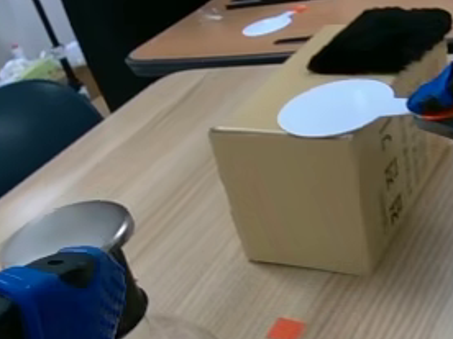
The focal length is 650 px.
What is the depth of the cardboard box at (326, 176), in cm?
42.3
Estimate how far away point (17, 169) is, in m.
0.695
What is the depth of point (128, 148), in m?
0.678
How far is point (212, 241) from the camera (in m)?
0.492
